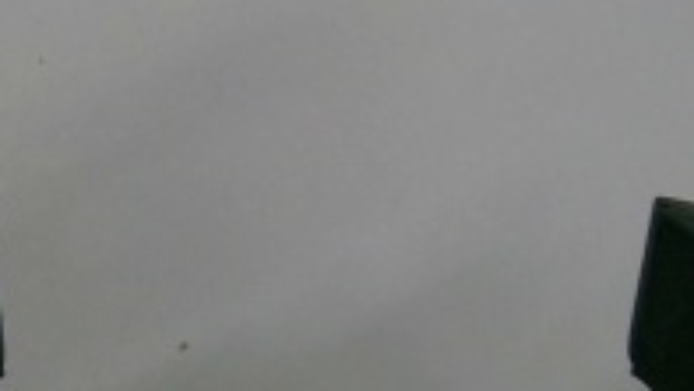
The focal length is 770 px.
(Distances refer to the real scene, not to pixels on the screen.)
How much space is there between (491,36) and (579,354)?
0.236 ft

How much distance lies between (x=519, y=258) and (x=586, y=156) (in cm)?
2.8

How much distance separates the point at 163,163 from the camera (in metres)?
0.15

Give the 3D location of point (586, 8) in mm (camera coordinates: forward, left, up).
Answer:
(179, -52, 42)

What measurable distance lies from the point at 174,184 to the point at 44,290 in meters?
0.03

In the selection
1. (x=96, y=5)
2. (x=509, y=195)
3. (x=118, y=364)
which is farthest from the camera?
(x=96, y=5)

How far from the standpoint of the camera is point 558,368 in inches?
5.40

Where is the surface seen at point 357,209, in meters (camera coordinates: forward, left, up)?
(0.151, -0.001, -0.003)

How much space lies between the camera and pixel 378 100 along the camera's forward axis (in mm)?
165

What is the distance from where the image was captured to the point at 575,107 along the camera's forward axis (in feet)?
0.54

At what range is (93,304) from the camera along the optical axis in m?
0.14

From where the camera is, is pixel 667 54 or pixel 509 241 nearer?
pixel 509 241

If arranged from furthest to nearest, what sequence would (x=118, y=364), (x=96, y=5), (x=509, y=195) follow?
1. (x=96, y=5)
2. (x=509, y=195)
3. (x=118, y=364)

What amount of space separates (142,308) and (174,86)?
0.05 meters

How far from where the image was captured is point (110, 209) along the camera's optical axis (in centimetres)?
14.9

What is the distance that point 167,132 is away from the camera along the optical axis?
0.521 ft

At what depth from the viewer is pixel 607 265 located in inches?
5.81

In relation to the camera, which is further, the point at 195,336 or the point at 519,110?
the point at 519,110

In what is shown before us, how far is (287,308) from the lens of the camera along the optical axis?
140 millimetres

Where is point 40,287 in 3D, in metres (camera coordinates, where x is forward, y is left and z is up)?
(0.140, 0.059, -0.018)

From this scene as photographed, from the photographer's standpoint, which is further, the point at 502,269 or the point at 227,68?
the point at 227,68

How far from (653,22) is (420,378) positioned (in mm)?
97
